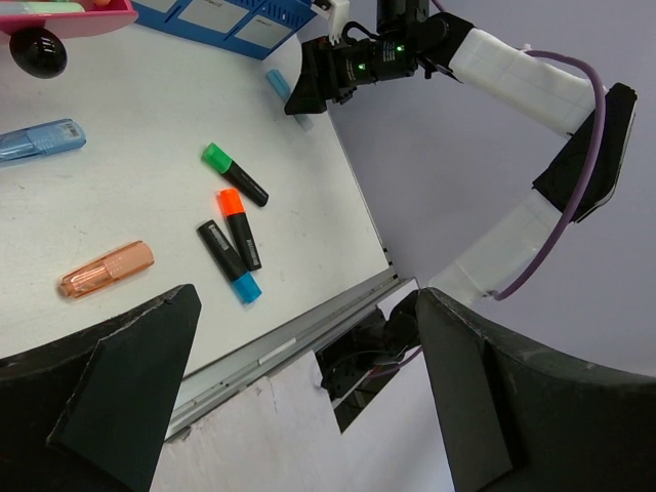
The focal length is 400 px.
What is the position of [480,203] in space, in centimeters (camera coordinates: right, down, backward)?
(30.3, -8.8, -75.9)

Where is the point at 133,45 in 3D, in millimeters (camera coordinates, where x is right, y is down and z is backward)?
(-219, -240, -468)

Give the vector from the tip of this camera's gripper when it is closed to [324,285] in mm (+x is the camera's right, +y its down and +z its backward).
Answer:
(12, 37, -463)

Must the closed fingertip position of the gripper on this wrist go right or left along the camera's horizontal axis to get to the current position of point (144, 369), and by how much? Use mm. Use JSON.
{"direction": "left", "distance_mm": 41}

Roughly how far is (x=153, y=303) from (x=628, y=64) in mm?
774

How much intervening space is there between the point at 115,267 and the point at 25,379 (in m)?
0.320

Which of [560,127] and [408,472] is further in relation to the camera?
[408,472]

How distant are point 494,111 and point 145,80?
57.6cm

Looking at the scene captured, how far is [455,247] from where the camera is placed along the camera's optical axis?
0.799 metres

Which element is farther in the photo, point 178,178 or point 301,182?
point 301,182

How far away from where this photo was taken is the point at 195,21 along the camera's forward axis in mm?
516

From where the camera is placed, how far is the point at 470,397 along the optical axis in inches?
3.81

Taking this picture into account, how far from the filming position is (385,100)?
2.666 ft

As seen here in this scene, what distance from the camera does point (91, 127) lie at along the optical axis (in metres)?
0.393

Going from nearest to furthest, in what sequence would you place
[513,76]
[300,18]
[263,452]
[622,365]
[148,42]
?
[263,452] → [513,76] → [148,42] → [300,18] → [622,365]

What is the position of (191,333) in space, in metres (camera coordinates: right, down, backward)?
(-0.046, 0.030, -0.144)

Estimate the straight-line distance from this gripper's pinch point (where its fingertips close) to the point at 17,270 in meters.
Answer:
0.277

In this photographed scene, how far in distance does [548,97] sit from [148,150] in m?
0.445

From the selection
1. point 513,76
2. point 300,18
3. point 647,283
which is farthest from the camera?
point 647,283

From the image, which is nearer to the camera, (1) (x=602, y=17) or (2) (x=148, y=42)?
(2) (x=148, y=42)

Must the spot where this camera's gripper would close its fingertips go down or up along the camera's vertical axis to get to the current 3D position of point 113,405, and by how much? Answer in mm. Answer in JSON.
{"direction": "down", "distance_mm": 19}

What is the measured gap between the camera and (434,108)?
768mm

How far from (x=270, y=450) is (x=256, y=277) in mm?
198

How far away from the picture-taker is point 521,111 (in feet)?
1.533

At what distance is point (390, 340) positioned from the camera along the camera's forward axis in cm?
55.8

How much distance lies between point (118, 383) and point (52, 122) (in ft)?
1.163

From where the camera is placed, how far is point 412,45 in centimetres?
53.1
